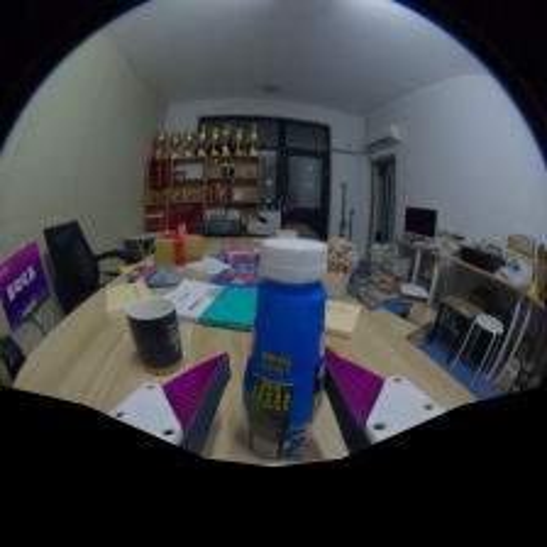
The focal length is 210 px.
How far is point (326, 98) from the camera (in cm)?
276.1
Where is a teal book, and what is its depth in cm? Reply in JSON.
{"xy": [228, 308], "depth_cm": 46.1}
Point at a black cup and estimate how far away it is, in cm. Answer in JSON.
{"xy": [155, 330], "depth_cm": 24.3}
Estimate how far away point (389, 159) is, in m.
2.977
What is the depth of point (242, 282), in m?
0.625
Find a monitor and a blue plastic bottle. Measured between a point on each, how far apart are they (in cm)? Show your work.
Monitor: at (421, 225), depth ~ 219.4 cm
Blue plastic bottle: at (289, 343), depth ~ 11.5 cm
Gap across the image ~ 195.7 cm
Depth gap = 219.4 - 11.5 = 207.9 cm
Distance = sqrt(gap across the image**2 + depth gap**2) = sqrt(195.7**2 + 207.9**2) = 285.5 cm
